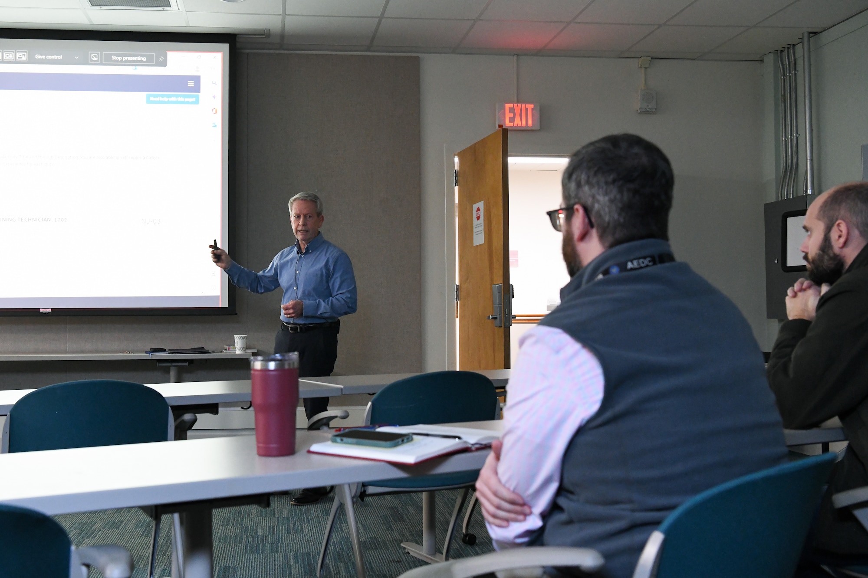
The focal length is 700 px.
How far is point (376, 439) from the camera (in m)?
1.261
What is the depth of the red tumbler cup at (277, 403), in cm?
119.3
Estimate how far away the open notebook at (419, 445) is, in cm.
124.6
